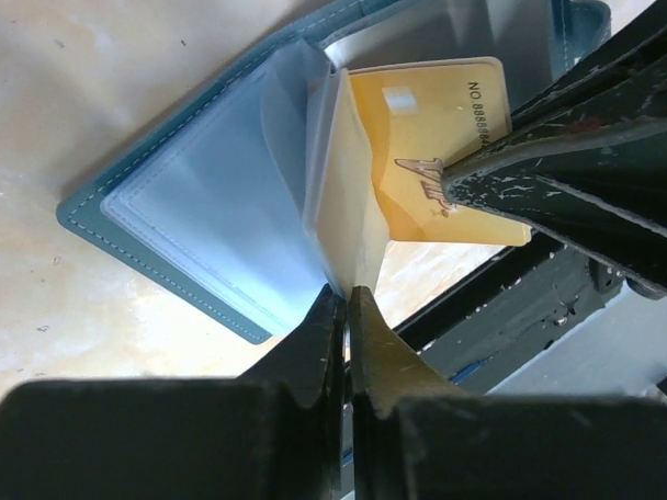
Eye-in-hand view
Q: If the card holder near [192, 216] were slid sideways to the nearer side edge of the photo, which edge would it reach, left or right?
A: left
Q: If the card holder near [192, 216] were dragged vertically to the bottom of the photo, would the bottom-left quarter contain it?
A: yes
